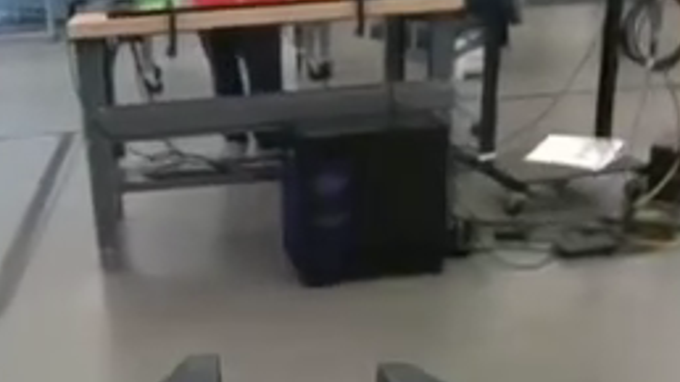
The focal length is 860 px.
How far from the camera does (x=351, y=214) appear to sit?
263.6 cm

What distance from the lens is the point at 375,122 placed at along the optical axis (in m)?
2.674

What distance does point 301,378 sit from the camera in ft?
6.965

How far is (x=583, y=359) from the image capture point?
216.5 cm

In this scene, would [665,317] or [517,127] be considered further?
[517,127]

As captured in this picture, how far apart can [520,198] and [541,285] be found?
2.298 feet

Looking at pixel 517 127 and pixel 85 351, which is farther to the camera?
pixel 517 127

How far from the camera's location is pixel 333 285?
8.679 feet

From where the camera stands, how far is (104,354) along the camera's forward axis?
88.53 inches

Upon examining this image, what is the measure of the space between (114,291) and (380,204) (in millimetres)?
870

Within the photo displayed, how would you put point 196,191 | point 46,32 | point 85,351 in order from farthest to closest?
point 46,32 → point 196,191 → point 85,351

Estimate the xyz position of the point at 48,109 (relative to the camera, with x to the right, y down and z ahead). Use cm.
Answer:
(-153.8, -43.3, 437.3)

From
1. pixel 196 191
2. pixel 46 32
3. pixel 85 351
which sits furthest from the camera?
pixel 46 32

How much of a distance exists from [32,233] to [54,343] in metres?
0.868

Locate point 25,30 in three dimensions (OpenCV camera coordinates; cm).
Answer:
(-186.0, -95.2, 489.3)

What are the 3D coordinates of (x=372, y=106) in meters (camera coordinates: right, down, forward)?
(0.093, -0.264, 2.774)

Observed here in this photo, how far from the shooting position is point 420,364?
217.0 cm

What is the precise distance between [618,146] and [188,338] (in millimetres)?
1742

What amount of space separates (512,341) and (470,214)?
2.786ft

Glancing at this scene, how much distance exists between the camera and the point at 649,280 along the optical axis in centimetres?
254.4

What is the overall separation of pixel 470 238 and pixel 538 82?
148.2cm

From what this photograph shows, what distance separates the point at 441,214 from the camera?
2692mm
